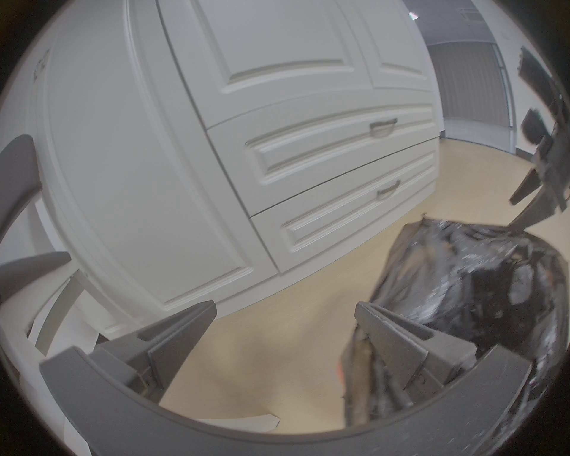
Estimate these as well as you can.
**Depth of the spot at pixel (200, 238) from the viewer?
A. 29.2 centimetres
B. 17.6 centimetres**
A

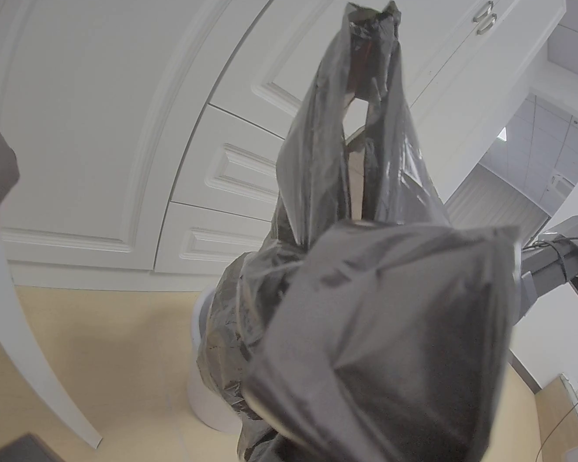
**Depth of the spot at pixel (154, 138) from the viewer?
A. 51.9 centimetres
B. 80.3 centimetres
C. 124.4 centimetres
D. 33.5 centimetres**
D

